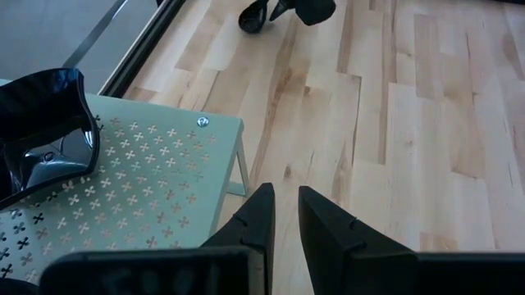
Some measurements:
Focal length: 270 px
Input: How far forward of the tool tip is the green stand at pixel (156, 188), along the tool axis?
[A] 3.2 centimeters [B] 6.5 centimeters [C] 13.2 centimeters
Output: [B] 6.5 centimeters
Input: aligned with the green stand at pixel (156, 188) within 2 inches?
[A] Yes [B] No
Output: [B] No
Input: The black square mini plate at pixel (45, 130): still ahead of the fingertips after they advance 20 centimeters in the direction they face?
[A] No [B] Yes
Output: [A] No
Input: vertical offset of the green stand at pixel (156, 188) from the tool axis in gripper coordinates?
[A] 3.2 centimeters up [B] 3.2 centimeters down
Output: [B] 3.2 centimeters down
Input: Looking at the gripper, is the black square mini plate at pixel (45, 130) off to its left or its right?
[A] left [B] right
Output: [A] left
